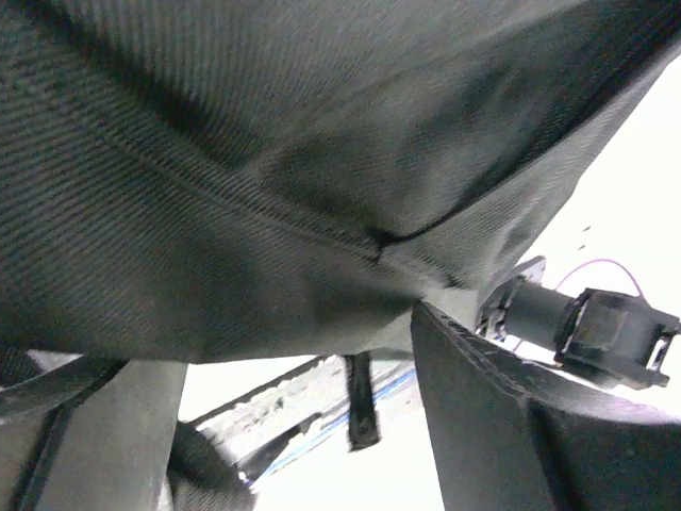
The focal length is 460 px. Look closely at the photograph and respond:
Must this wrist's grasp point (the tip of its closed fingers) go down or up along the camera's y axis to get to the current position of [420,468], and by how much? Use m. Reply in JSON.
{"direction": "down", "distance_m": 0.206}

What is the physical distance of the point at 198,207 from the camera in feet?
0.28

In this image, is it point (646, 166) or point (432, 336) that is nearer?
point (432, 336)

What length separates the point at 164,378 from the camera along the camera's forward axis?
11.5 cm

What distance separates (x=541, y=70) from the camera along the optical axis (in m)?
0.12

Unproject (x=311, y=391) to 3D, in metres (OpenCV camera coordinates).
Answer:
(-0.019, 0.088, 0.297)

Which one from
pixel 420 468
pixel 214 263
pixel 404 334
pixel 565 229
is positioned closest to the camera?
pixel 214 263

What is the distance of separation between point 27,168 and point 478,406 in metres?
0.09

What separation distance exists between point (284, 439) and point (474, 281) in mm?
194

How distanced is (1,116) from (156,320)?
0.04m

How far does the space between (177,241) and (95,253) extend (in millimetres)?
15

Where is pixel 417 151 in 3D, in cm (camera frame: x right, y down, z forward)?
(1.8, -2.5, 11.3)

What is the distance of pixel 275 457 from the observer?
0.29 meters

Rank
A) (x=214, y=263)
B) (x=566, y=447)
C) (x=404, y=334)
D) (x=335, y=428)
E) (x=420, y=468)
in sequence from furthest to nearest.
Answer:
(x=420, y=468)
(x=335, y=428)
(x=404, y=334)
(x=214, y=263)
(x=566, y=447)

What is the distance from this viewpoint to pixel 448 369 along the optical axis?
113 millimetres

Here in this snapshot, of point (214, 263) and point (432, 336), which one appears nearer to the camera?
point (214, 263)

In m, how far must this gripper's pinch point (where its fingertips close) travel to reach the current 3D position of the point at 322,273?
0.04

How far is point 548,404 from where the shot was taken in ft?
0.24

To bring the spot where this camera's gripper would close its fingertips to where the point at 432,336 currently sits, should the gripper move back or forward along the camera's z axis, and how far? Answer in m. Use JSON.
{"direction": "back", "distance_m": 0.021}

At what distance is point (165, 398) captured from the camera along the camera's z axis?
0.12 m

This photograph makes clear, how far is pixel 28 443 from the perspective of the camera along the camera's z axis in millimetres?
58

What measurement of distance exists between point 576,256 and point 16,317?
2.522ft

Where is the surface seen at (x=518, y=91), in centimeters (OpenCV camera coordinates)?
(4.5, -4.2, 12.0)

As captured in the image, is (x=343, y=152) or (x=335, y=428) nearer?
(x=343, y=152)

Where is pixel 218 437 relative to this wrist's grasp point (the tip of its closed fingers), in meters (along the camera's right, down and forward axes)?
(-0.054, 0.080, 0.097)

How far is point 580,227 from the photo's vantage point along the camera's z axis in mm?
683
